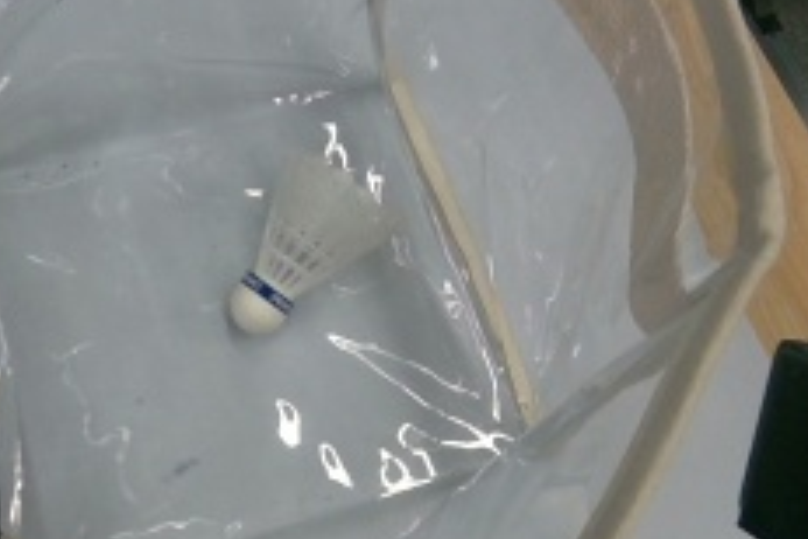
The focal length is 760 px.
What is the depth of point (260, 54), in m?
0.385
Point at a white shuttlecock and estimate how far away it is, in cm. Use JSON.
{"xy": [334, 222], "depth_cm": 36.4}
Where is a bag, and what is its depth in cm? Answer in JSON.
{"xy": [323, 502], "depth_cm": 32.9}
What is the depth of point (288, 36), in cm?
38.8
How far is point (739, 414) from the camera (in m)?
0.347
